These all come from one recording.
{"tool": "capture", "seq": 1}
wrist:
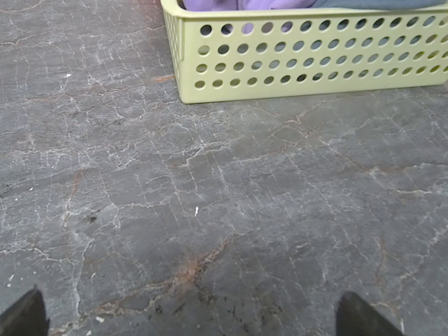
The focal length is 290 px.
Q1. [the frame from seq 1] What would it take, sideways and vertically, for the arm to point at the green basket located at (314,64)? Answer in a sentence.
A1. Go 106 mm to the right and 26 mm up.

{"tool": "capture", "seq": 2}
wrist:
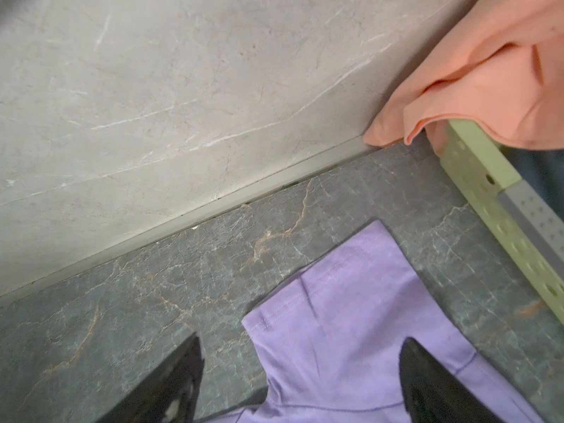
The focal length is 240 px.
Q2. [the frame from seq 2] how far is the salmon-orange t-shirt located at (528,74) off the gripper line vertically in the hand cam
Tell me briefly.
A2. Should be 93 mm up.

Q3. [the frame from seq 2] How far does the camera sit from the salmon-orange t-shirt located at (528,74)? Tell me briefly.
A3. Somewhere near 139 mm.

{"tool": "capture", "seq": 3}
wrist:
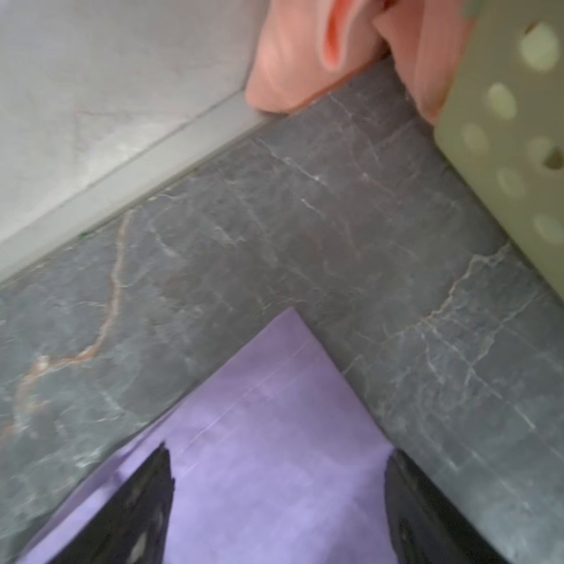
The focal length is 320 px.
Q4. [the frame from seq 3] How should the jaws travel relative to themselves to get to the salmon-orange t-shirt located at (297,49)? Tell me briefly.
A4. 9 mm to the right, 107 mm up and 83 mm forward.

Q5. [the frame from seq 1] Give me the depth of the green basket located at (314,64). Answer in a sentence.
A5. I'd say 250 mm.

